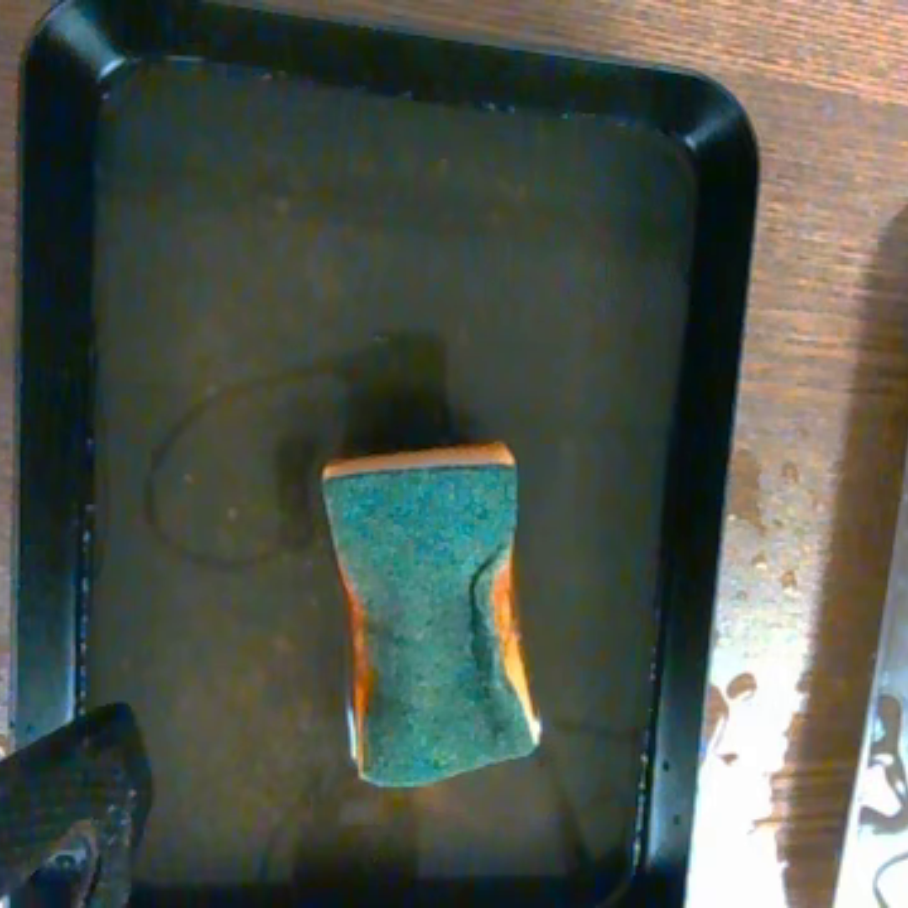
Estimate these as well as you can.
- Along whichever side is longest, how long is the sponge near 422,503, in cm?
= 9.3
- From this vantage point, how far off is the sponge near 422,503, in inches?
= 8.8
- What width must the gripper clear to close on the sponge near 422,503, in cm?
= 4.5
